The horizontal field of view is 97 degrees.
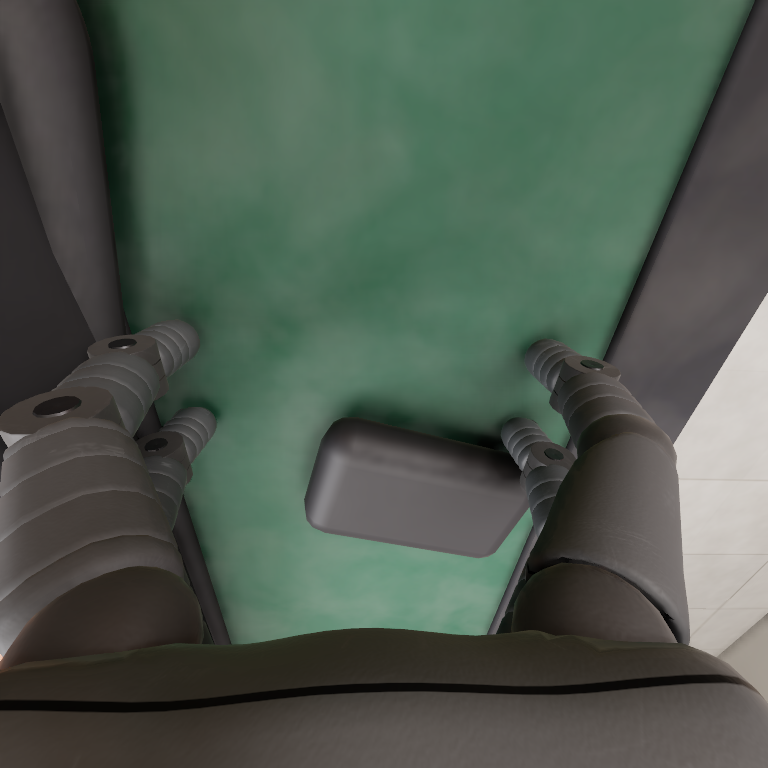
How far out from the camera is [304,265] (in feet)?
0.377

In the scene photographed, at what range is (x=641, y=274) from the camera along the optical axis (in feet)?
0.389

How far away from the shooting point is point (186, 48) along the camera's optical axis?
8.7 cm

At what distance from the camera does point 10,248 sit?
3.06 inches

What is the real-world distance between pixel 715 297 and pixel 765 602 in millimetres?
2690

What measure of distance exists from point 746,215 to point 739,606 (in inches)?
104.13

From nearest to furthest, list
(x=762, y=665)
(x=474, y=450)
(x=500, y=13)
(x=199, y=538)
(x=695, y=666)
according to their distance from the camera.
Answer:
(x=695, y=666) < (x=500, y=13) < (x=474, y=450) < (x=199, y=538) < (x=762, y=665)

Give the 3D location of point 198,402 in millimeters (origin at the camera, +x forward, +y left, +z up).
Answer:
(140, 78, -8)

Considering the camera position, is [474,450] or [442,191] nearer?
[442,191]

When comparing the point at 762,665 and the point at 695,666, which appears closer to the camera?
the point at 695,666

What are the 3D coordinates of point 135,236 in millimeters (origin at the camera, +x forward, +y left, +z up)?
(108, 81, 48)

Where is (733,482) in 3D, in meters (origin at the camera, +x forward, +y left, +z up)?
(1.262, -1.319, -0.372)

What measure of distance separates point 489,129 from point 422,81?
0.023 meters

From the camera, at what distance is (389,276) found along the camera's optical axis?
4.64 inches

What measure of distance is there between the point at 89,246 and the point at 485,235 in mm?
117

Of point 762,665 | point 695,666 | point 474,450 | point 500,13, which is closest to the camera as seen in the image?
point 695,666

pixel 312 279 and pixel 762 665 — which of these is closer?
pixel 312 279

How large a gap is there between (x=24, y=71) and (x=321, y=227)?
0.227ft

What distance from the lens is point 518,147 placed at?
0.331 feet

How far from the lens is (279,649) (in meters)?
0.034

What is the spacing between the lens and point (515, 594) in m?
0.083

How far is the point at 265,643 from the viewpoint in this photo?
0.119 feet

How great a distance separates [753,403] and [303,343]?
5.104 ft
